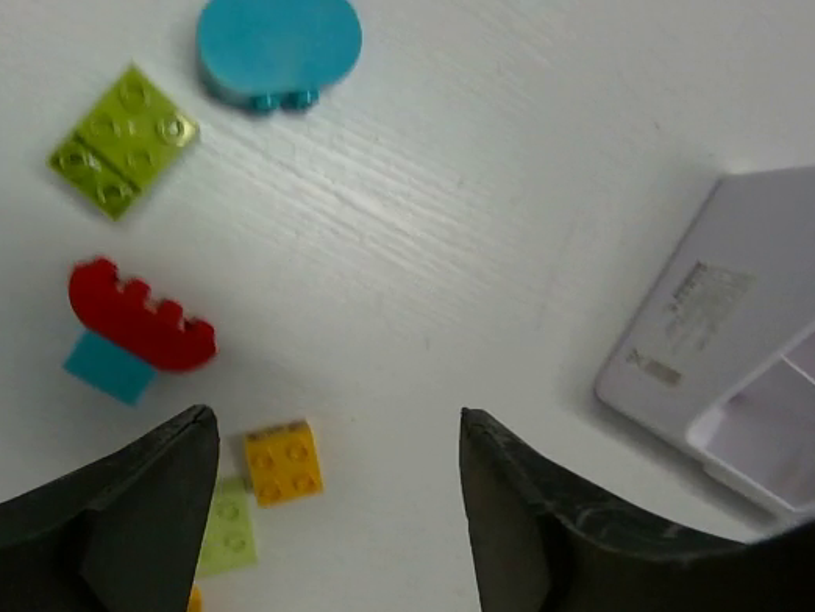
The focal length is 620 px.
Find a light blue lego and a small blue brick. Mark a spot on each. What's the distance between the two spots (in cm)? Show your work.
Light blue lego: pixel (274, 42), depth ≈ 23.2 cm
Small blue brick: pixel (97, 361), depth ≈ 24.4 cm
Offset across the image ≈ 14.1 cm
Depth offset = 24.4 − 23.2 = 1.2 cm
Total distance = √(offset across the image² + depth offset²) = √(14.1² + 1.2²) = 14.2 cm
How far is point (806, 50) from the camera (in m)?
0.324
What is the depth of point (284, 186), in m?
0.275
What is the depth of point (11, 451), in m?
0.270
